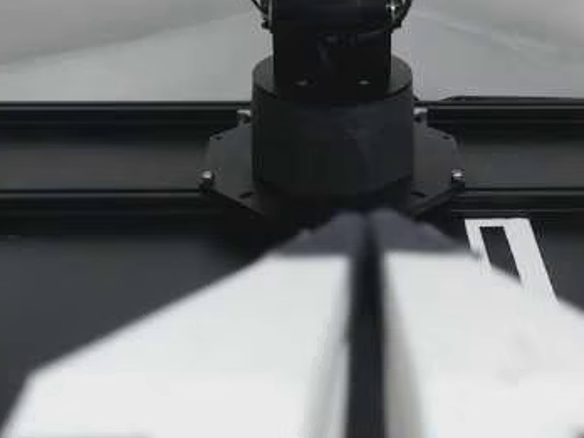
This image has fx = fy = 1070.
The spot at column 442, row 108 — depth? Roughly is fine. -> 85 centimetres.
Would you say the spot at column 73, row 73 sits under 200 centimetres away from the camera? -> Yes.
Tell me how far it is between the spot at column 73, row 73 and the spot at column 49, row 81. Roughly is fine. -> 2 centimetres.
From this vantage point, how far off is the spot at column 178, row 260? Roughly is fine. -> 69 centimetres.
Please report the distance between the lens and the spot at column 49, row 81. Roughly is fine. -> 95 centimetres.
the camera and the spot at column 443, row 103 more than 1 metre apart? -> No.
